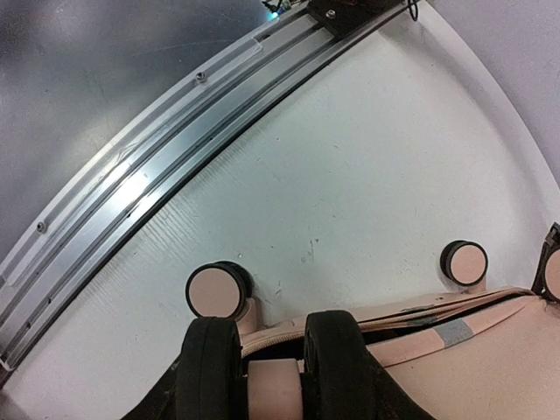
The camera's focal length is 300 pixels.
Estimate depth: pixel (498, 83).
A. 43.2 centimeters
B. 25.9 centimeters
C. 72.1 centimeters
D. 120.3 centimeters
A

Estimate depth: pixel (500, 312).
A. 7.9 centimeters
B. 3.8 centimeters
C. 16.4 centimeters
C

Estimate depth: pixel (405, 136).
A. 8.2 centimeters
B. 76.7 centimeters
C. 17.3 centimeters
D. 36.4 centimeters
D

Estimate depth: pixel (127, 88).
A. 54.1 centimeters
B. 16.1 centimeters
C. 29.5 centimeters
C

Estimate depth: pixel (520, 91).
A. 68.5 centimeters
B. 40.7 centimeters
B

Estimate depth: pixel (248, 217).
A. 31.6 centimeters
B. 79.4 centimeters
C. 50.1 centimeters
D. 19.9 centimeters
A

